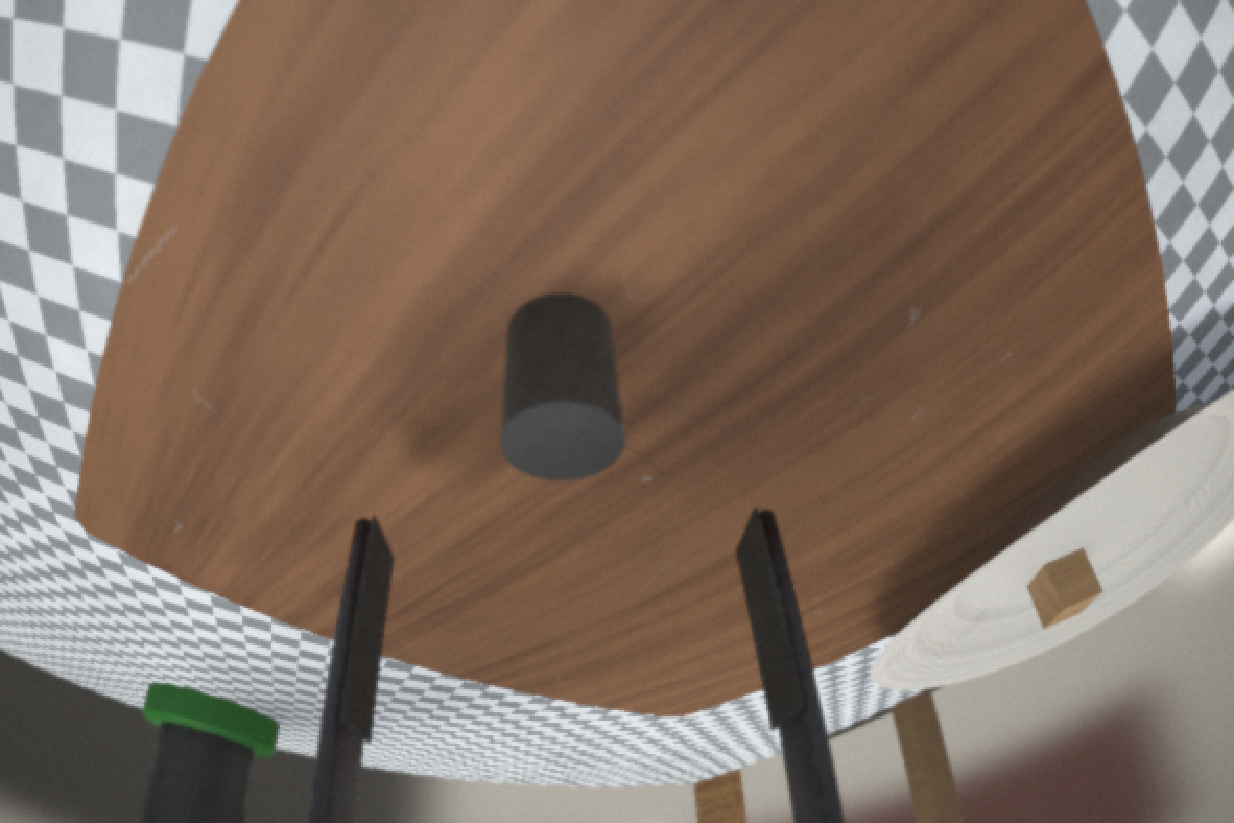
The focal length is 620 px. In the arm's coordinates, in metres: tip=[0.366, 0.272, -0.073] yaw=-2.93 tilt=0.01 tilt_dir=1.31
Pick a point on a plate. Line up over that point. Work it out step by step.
Plate: pixel (1107, 527)
Spot straight below the gripper: (563, 449)
Offset right in the image ~ 0.209 m
Offset up in the image ~ -0.069 m
Image right, in the arm's axes = (cos(yaw), sin(yaw)) = (cos(-2.93), sin(-2.93)) = (-0.978, -0.210)
Image up, in the arm's axes = (-sin(yaw), cos(yaw)) = (0.210, -0.978)
Move = offset right * image right + offset up * image up = 0.209 * (-0.978, -0.210) + (-0.069) * (0.210, -0.978) = (-0.219, 0.024) m
New position = tip + move = (0.366, 0.272) + (-0.219, 0.024) = (0.147, 0.296) m
Length of the move = sqrt((-0.219)**2 + 0.024**2) = 0.220 m
Already lined up (within 0.02 m)? 0.220 >= 0.02, so no
